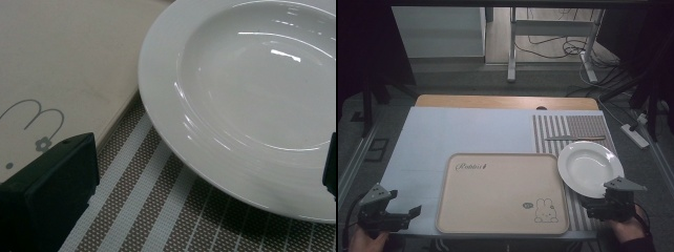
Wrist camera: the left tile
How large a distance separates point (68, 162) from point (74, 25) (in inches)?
8.00

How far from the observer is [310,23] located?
7.51 inches

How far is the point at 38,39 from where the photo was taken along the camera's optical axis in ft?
0.738

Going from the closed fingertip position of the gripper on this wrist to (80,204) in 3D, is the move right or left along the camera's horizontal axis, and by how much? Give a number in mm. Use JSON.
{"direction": "left", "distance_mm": 48}

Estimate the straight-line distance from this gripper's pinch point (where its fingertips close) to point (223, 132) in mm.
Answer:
50

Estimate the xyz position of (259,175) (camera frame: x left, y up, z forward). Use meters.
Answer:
(-0.051, -0.027, 0.123)

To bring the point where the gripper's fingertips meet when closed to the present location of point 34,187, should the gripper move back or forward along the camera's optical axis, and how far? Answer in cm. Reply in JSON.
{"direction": "back", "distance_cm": 5.1}

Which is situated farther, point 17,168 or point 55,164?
point 17,168

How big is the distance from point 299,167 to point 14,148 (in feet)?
0.629

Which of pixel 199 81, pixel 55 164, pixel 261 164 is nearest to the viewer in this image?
pixel 55 164

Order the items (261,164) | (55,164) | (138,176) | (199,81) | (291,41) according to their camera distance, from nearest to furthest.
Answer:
(55,164) → (261,164) → (138,176) → (199,81) → (291,41)

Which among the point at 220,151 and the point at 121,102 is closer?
the point at 220,151

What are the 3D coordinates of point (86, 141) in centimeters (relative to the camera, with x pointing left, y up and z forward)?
(2.8, -0.5, 8.3)

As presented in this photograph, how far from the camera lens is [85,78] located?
19.7 cm

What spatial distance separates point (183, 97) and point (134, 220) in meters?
0.083

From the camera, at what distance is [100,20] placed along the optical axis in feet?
0.770

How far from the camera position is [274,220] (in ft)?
0.441

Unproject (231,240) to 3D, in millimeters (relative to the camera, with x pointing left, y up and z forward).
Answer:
(-37, -67, 131)

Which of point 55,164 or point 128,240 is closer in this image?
point 55,164

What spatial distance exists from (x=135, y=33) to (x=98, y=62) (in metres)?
0.048

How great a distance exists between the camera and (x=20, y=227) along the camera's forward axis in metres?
0.059

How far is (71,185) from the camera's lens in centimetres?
7.4

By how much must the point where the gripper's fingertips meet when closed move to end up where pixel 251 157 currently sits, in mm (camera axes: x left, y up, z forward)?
(-30, -12, 20)

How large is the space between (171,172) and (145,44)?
94 millimetres

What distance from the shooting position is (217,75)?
18.3 centimetres

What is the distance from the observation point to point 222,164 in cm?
12.5
